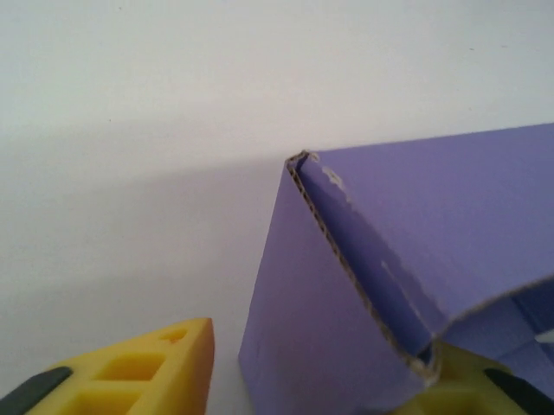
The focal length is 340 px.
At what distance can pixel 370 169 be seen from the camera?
0.216 ft

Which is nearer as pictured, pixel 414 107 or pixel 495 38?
pixel 414 107

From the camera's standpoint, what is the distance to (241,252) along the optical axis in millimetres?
160

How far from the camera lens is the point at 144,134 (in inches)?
7.31

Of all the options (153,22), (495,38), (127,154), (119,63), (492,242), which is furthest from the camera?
(495,38)

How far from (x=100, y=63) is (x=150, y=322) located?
164mm

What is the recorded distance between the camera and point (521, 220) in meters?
0.062

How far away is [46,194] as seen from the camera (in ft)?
0.506

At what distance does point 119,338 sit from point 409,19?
376 millimetres

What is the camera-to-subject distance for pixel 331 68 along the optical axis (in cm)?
26.1

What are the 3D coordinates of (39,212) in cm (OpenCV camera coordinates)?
(-10.4, 0.2, 14.9)

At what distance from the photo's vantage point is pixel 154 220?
159 mm

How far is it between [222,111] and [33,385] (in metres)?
0.174

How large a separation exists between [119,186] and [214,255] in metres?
0.059

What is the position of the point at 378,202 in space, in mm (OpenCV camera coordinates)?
(18, -1, 59)

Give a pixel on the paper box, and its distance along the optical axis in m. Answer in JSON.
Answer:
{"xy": [312, 347], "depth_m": 0.072}

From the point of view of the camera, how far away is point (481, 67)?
31.8 centimetres

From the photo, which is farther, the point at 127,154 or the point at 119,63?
the point at 119,63
